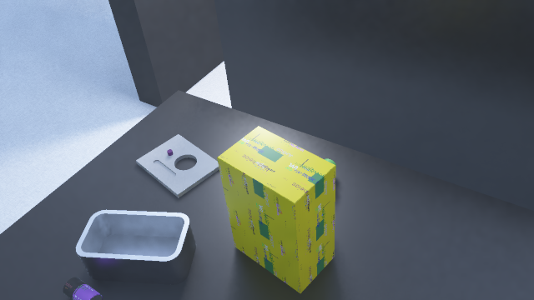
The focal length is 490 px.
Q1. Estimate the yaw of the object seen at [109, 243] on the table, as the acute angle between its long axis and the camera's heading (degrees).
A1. approx. 79 deg

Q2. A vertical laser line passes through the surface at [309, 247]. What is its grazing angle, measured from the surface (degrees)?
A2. approx. 0 deg

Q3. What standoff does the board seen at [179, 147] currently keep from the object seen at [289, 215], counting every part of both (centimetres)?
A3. approx. 17.0 cm

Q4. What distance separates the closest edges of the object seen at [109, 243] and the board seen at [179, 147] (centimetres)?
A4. approx. 9.6 cm

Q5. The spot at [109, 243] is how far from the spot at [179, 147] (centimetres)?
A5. approx. 27.3 cm

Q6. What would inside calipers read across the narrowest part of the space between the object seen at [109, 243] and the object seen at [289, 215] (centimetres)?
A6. approx. 7.1 cm

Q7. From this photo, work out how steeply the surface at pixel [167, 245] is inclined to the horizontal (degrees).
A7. approx. 0 deg

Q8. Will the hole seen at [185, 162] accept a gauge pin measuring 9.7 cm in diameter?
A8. no

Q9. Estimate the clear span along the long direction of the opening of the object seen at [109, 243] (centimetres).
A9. approx. 16.6 cm

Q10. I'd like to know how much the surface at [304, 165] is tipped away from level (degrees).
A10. approx. 0 deg

